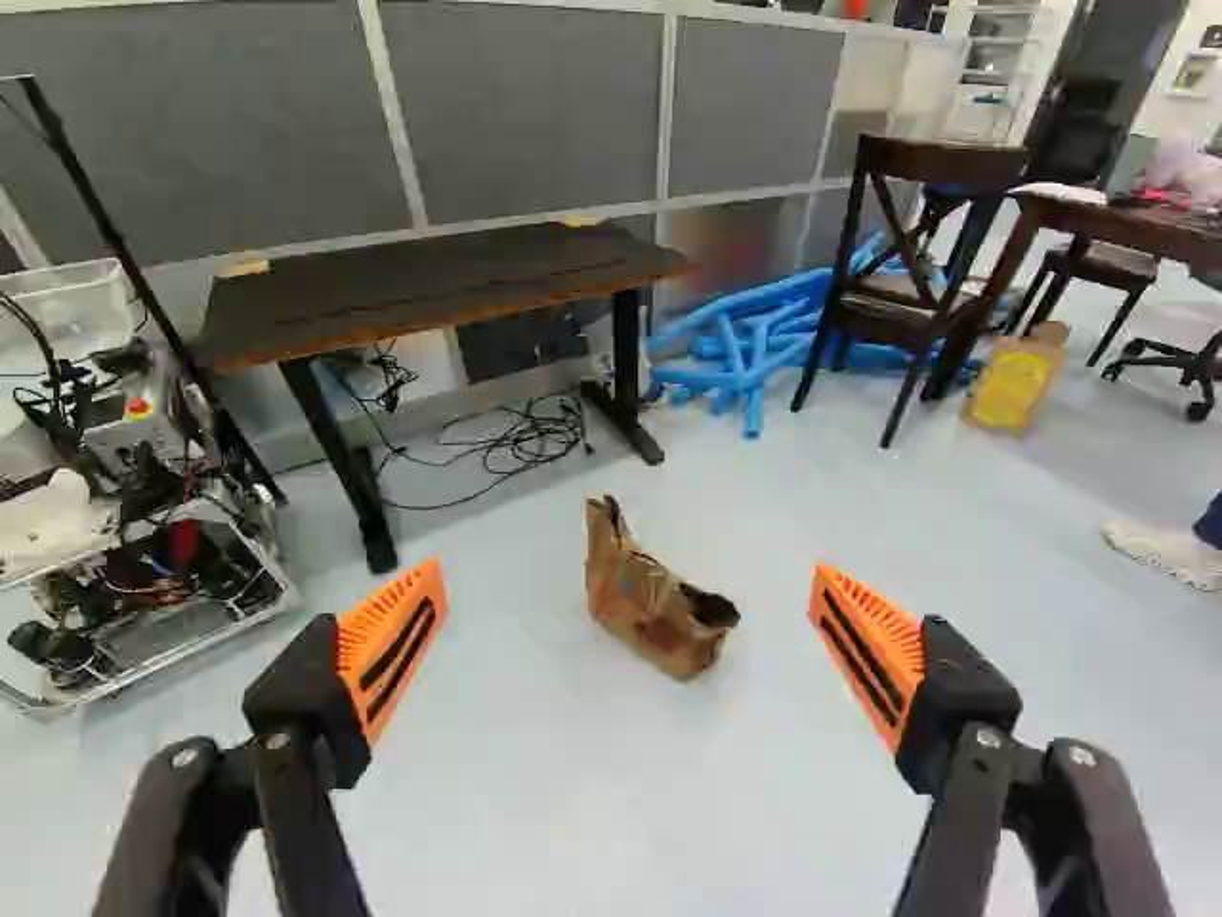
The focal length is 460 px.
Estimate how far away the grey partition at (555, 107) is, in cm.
145.0
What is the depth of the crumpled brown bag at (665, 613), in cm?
98.9
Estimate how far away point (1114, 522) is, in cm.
139.1
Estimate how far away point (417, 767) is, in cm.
88.8
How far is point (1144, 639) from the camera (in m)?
1.09
